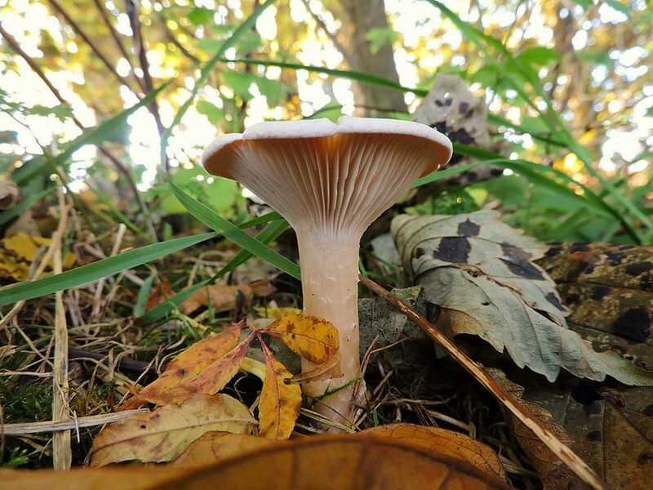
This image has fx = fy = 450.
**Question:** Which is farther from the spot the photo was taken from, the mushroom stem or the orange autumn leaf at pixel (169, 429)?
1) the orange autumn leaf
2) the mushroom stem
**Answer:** 2) the mushroom stem

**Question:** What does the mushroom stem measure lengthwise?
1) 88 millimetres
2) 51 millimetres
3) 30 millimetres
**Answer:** 2) 51 millimetres

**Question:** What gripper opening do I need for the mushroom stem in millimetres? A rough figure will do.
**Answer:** 15 millimetres.

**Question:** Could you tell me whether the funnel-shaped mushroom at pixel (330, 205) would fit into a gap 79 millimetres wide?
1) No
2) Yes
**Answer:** 2) Yes

